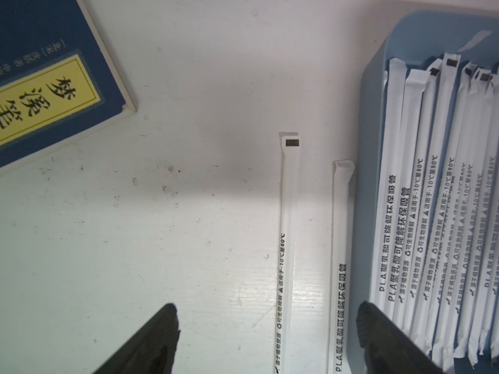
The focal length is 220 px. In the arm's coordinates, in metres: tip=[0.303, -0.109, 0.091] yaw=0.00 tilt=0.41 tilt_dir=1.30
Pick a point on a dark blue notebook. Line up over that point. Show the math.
Dark blue notebook: at (45, 88)
Spot straight below the gripper: (262, 250)
Gap right in the image ≈ -0.141 m
Gap up in the image ≈ 0.110 m
Image right, in the arm's axes = (cos(yaw), sin(yaw)) = (cos(0.00), sin(0.00)) = (1.000, 0.000)
Image up, in the arm's axes = (-sin(yaw), cos(yaw)) = (0.000, 1.000)
Move = gap right × image right + gap up × image up = -0.141 × (1.000, 0.000) + 0.110 × (0.000, 1.000) = (-0.141, 0.110) m
Goal = tip + move = (0.303, -0.109) + (-0.141, 0.110) = (0.162, 0.001) m
Distance to move = √((-0.141)² + 0.110²) = 0.179 m
Already lined up (within 0.02 m)? 0.179 ≥ 0.02, so no
